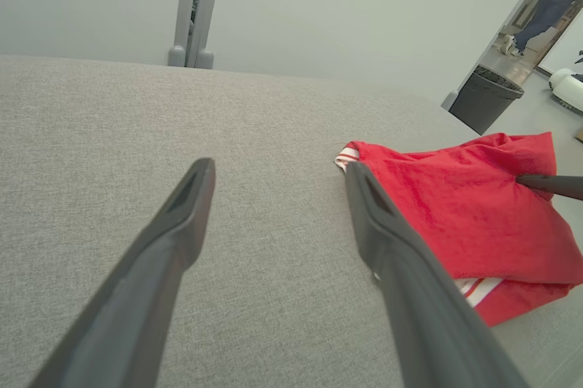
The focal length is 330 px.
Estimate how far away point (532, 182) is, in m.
0.320
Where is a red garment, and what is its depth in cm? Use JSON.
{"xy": [492, 228], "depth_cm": 31.0}
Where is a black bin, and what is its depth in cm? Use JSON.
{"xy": [489, 92], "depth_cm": 124.0}
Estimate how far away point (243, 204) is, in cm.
27.8
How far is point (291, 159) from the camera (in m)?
0.345
